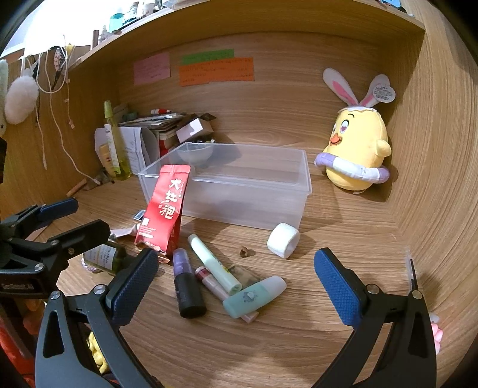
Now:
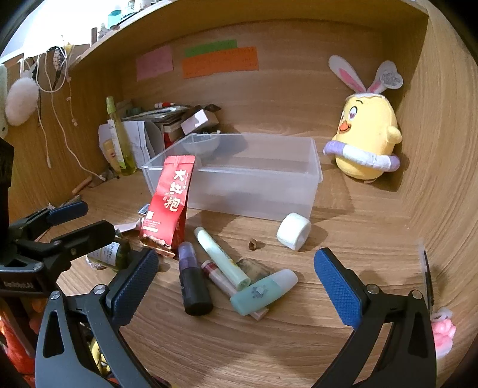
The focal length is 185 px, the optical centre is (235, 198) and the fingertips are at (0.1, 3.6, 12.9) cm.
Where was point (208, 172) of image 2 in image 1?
[203, 182]
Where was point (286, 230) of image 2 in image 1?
[276, 239]
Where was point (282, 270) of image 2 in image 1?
[271, 277]
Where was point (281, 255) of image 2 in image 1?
[271, 262]
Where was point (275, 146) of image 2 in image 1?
[267, 156]
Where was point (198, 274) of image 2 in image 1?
[192, 279]
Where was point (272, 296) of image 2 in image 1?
[261, 300]
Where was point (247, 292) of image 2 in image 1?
[239, 297]
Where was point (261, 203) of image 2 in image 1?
[252, 212]
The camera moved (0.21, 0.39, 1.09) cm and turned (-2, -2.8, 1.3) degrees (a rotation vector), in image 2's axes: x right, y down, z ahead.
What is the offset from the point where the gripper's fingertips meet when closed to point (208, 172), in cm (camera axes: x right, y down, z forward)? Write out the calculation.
Same point in image 1: (203, 182)
Lens distortion: small
With the camera's turn undone = (203, 182) rotated by (2, 2.8, -1.3) degrees = (212, 176)
Parallax in x = 212 − 208 = 4 px, too small to triangulate
Depth ≈ 23.4 cm
Right of the camera = (x − centre x) × depth / focal length = (208 − 235) × 23.4 / 185 = -3.4 cm
Down from the camera = (y − centre y) × depth / focal length = (172 − 198) × 23.4 / 185 = -3.3 cm
Offset = (right, down, depth) − fingertips = (-3.4, -3.3, 23.4) − (0.1, 3.6, 12.9) = (-3.5, -6.9, 10.5) cm
Between the fingers? no
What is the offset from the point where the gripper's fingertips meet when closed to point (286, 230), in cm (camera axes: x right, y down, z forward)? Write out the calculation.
Same point in image 1: (276, 239)
Lens distortion: small
With the camera's turn undone = (276, 239) rotated by (2, 2.8, -1.3) degrees = (286, 232)
Parallax in y = 232 − 230 = 2 px, too small to triangulate
Depth ≈ 19.8 cm
Right of the camera ≈ 5.6 cm
Down from the camera ≈ 3.6 cm
Offset = (right, down, depth) − fingertips = (5.6, 3.6, 19.8) − (0.1, 3.6, 12.9) = (5.5, 0.0, 6.9) cm
Between the fingers? no
